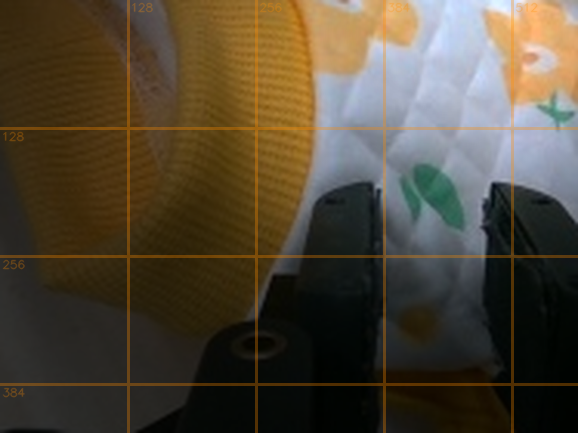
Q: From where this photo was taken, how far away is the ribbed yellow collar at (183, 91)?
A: 8.9 cm
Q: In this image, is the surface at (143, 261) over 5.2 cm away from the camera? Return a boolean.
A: True
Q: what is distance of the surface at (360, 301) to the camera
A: 7.1 cm
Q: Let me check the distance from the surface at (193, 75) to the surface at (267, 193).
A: 1.8 cm
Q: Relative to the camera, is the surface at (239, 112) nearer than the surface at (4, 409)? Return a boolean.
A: True
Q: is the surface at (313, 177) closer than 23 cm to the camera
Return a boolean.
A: True
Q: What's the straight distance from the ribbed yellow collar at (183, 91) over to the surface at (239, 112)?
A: 0.8 cm
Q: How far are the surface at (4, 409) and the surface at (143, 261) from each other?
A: 5.2 cm
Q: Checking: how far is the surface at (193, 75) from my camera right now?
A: 8.9 cm
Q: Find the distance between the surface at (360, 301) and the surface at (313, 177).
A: 2.7 cm
